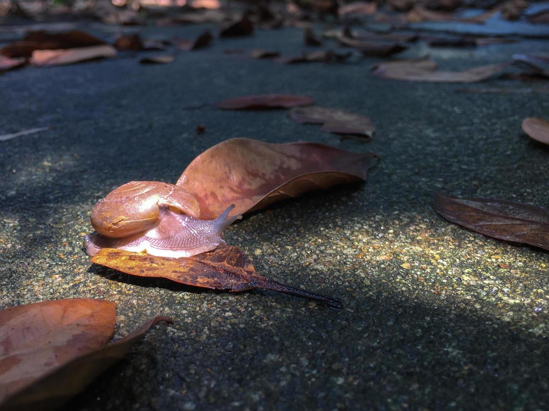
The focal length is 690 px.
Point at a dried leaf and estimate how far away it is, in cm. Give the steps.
Location: (201, 270)
Edges: (95, 255), (339, 303)
Apparent size = sqrt((339 - 95)**2 + (303 - 255)**2) = 249 px
Real size ~ 6.7 cm
Distance from the camera = focal length * real size / apparent size = 690 * 6.7 / 249 = 18.6 cm
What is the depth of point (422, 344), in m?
0.164
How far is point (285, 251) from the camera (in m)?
0.198
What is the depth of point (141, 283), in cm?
18.6
